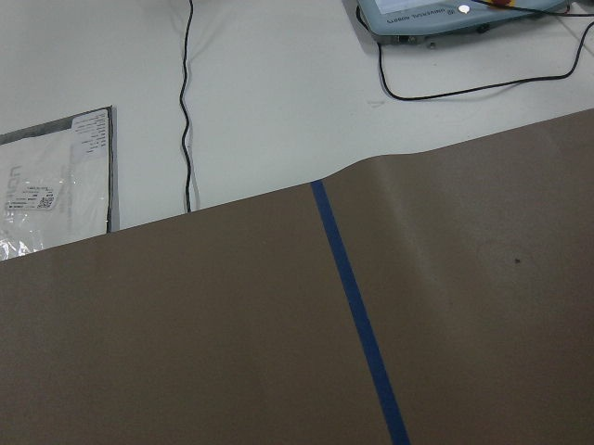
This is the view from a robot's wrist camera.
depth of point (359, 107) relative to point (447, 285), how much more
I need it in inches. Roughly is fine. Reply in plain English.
From the viewpoint, point (359, 107) is farther than point (447, 285) by approximately 10 inches.
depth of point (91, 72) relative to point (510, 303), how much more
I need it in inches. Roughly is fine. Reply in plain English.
From the viewpoint, point (91, 72) is farther than point (510, 303) by approximately 14 inches.
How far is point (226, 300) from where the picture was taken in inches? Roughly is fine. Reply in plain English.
The image puts point (226, 300) at a depth of 13 inches.
